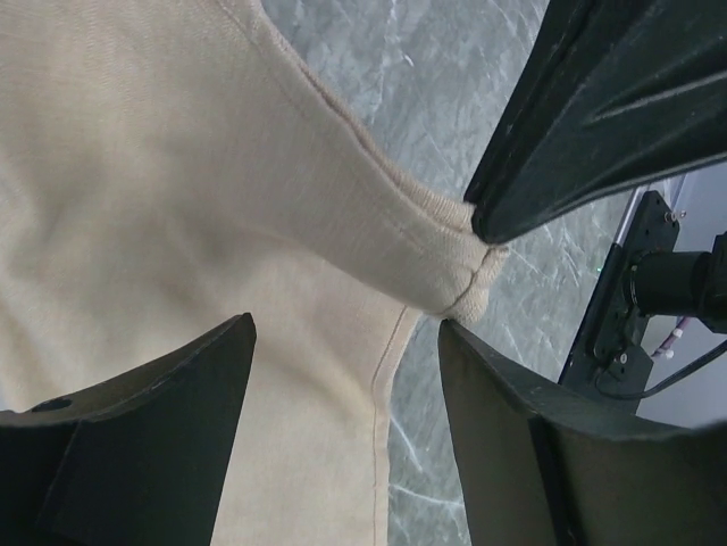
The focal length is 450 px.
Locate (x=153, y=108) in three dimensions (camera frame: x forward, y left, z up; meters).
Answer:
(0.185, 0.087, 0.070)

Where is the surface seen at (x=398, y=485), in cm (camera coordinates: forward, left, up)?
(31.4, -2.6, -14.8)

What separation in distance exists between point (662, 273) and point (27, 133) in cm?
48.3

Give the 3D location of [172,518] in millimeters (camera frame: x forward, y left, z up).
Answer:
(90, 39, -49)

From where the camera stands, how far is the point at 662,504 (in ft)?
0.142

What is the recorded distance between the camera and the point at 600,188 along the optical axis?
116 mm

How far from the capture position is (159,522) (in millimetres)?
85

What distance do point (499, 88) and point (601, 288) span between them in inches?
8.58

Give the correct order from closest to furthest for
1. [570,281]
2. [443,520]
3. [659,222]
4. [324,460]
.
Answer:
[324,460] < [443,520] < [570,281] < [659,222]

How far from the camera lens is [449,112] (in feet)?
1.104

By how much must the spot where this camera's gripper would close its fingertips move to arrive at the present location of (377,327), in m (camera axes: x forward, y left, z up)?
(0.151, -0.016, -0.017)

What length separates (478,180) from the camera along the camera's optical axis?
116 millimetres

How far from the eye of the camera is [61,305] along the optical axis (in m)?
0.179

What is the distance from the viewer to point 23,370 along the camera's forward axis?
0.653ft

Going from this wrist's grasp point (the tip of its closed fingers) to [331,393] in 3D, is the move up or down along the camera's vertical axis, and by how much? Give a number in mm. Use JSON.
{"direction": "down", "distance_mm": 58}

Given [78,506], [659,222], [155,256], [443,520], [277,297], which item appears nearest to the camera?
[78,506]

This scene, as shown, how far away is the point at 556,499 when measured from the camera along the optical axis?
0.201 ft

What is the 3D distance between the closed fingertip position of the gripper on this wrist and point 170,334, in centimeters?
10.0

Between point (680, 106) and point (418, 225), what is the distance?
2.73 inches

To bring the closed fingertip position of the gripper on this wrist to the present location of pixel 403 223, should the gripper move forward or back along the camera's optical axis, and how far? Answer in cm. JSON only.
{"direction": "back", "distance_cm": 2.2}

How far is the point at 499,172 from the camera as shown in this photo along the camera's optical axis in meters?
0.111

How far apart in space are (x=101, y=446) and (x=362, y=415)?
246mm

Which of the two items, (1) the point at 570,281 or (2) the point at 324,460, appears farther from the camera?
(1) the point at 570,281

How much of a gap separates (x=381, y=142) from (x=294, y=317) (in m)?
0.133

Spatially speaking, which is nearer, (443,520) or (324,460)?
(324,460)

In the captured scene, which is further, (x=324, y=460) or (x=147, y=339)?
(x=324, y=460)

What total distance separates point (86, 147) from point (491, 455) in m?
0.186
